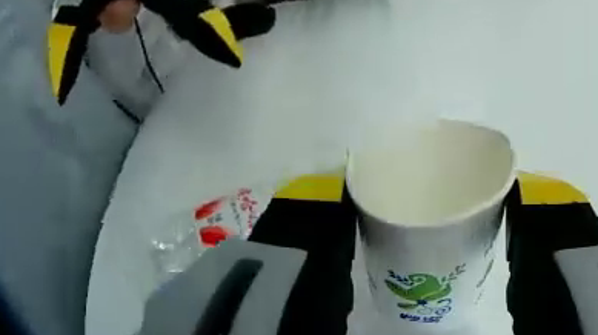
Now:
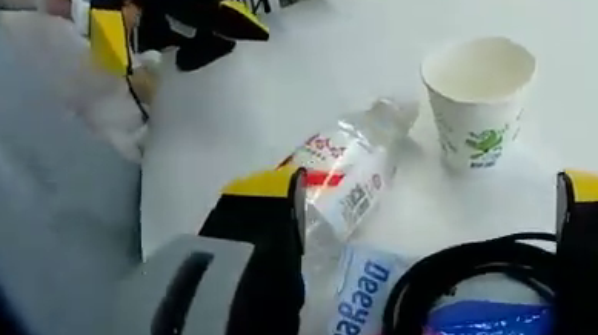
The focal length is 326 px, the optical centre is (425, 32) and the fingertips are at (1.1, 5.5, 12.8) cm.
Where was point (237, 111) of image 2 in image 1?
[236, 111]
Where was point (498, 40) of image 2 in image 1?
[478, 131]
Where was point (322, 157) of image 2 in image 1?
[238, 221]
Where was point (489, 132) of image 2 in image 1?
[423, 278]
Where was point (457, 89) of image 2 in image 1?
[382, 198]
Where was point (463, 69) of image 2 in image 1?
[408, 168]
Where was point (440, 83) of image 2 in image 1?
[360, 185]
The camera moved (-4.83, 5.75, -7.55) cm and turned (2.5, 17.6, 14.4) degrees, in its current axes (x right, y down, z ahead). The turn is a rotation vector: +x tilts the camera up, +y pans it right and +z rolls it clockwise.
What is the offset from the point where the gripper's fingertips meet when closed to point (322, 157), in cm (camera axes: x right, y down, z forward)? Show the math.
In image 1: (238, 221)
Lens distortion: too large to triangulate
Depth by eye ~ 16.7 cm
Right of the camera ~ -5.8 cm
Down from the camera ~ 7.0 cm
From the fingertips = (right, down, depth) - fingertips = (-5.8, 7.0, 16.7) - (1.1, 5.5, 12.8) = (-6.9, 1.5, 3.9) cm
Between the fingers? no
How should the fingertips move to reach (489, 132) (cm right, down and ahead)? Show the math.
In image 1: (423, 278)
Lens distortion: too large to triangulate
Depth by eye ~ 18.1 cm
Right of the camera ~ 3.7 cm
Down from the camera ~ 5.8 cm
From the fingertips = (right, down, depth) - fingertips = (3.7, 5.8, 18.1) - (1.1, 5.5, 12.8) = (2.6, 0.3, 5.3) cm
Between the fingers? no
